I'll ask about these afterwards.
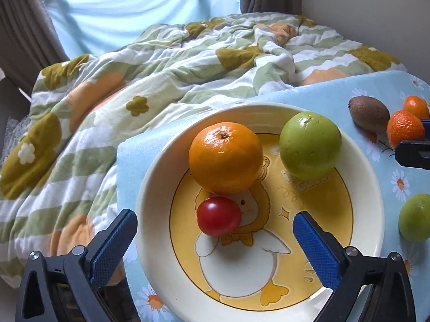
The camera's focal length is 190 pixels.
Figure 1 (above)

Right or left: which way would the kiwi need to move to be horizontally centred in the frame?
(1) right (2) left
(2)
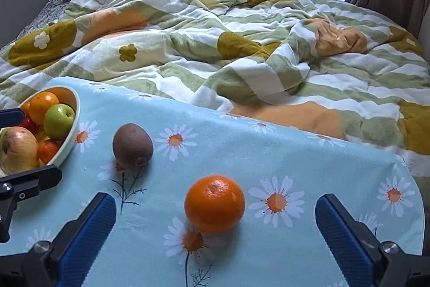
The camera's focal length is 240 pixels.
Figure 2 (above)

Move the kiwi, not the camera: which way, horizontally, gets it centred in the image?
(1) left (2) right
(2)
